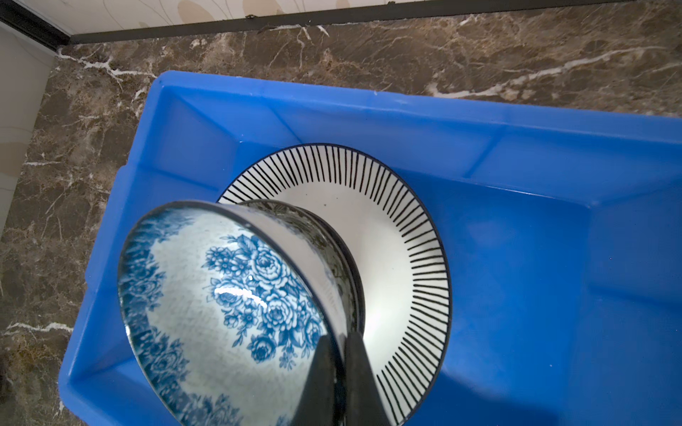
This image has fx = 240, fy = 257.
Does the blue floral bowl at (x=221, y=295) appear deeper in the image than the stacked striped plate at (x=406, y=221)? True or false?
False.
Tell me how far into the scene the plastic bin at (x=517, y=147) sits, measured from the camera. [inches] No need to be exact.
Somewhere near 5 in.
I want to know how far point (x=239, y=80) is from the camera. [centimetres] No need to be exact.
It's about 17 cm away.
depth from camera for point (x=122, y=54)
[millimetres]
It's 365 mm away.
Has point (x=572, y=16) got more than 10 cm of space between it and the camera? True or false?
True.
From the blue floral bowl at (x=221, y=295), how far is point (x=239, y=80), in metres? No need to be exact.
Somewhere around 0.14 m.
